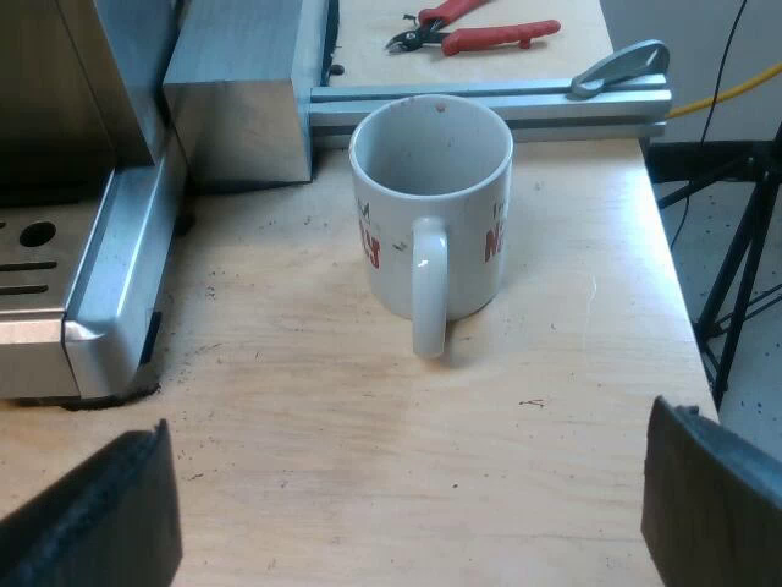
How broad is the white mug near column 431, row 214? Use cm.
7.7 centimetres
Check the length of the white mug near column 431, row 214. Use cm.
14.2 centimetres
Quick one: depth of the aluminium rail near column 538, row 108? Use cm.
49.8 centimetres
